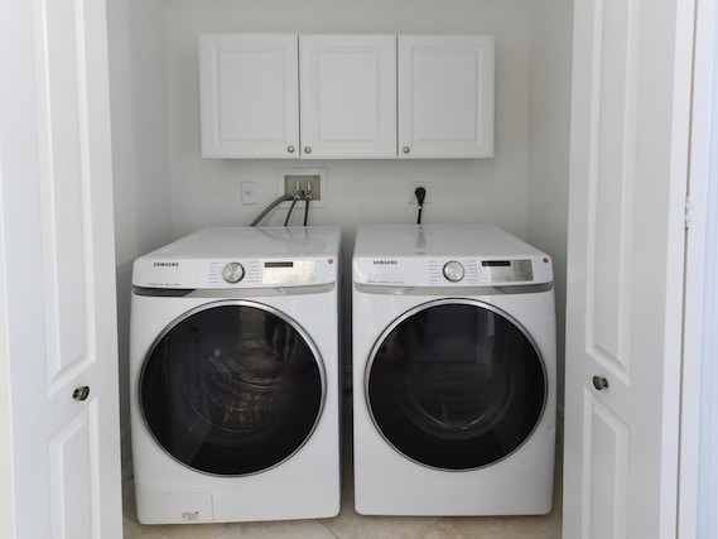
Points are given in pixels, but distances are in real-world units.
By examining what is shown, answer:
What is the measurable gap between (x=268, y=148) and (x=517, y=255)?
42.2 inches

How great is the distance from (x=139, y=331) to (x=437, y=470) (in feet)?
3.28

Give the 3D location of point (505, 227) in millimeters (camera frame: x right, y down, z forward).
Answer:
(650, -185, 2788)

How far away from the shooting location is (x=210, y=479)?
6.37 ft

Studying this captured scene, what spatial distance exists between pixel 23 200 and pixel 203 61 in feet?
4.99

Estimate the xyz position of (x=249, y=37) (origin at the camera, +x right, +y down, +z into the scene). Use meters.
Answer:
(-0.41, -0.87, 2.37)

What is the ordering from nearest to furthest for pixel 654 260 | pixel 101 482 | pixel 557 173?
pixel 654 260 < pixel 101 482 < pixel 557 173

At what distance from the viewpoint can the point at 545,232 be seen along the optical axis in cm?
255

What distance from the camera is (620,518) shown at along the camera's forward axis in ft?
3.96

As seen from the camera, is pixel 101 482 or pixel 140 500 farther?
pixel 140 500

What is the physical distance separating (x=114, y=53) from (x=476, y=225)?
150 cm

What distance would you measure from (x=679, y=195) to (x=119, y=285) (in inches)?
70.2

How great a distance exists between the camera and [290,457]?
6.32ft

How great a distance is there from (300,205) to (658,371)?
6.32 feet

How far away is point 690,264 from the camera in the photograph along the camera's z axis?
98 cm

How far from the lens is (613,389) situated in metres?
1.22

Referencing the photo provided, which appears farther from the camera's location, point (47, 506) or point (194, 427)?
point (194, 427)

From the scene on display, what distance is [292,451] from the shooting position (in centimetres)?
192

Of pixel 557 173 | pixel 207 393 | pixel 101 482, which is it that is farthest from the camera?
pixel 557 173

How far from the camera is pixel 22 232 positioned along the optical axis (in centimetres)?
100

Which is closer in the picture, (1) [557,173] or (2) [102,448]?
(2) [102,448]

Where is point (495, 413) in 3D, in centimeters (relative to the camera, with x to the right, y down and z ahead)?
(41, 44, 191)

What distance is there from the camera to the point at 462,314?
6.12ft
